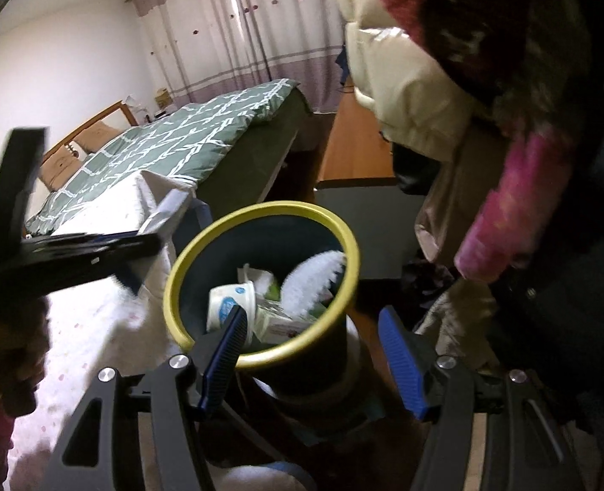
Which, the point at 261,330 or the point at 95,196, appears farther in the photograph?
the point at 95,196

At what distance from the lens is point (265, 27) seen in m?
2.090

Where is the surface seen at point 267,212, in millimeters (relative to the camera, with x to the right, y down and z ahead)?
(-49, -47, 365)

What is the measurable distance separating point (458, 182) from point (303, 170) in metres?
1.797

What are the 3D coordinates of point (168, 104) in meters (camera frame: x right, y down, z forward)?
(-1.871, -1.943, 2.887)

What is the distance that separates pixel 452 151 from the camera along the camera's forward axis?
0.212 meters

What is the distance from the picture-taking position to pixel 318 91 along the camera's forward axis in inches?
99.51

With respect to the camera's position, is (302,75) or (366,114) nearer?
(366,114)

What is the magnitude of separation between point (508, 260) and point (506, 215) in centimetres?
4.5

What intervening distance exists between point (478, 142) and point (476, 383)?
22.6 cm

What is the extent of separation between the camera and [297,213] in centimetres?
35.0

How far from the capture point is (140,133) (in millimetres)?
2066

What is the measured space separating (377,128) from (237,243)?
2.175 ft

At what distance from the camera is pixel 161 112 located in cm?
284.5

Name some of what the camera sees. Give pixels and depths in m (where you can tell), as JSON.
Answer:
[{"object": "small carton", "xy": [276, 319], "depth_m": 0.259}, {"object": "yogurt cup", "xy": [225, 302]}]

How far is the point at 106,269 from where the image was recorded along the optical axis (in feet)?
0.435

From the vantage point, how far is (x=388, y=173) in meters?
0.576
